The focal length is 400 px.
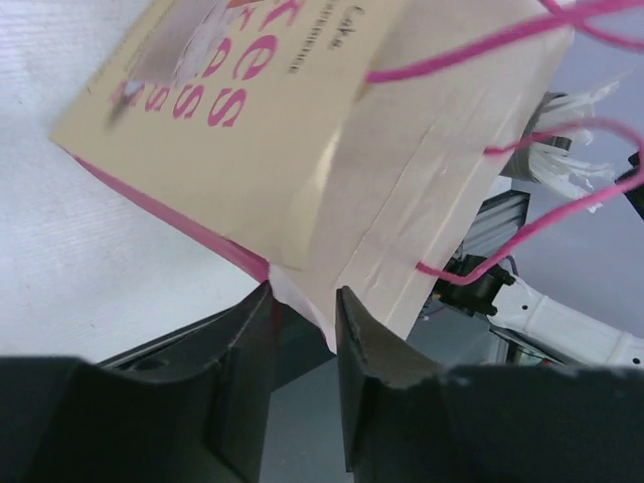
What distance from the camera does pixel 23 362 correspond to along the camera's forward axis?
0.034m

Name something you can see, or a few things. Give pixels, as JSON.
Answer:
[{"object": "paper bag", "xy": [301, 151]}]

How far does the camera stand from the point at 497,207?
0.739m

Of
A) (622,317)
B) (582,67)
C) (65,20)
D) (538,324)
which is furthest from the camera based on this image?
(622,317)

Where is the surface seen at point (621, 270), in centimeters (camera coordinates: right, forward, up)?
(52.5, 68.1, -4.2)

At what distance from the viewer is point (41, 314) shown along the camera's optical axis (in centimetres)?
34.5

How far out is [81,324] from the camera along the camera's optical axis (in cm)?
36.7

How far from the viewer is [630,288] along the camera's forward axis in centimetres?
67.8

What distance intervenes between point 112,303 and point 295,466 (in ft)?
1.362

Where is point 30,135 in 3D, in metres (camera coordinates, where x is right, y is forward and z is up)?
(-0.222, 0.301, 0.085)

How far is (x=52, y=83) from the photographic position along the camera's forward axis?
29.8 cm

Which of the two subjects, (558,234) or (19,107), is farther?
(558,234)

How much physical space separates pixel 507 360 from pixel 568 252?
380 mm

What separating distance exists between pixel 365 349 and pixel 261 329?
0.109ft

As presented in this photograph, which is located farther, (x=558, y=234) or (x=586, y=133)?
(x=558, y=234)

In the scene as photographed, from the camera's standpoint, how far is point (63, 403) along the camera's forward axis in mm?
32

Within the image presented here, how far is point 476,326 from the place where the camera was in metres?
0.837

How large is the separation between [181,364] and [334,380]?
57.9 cm
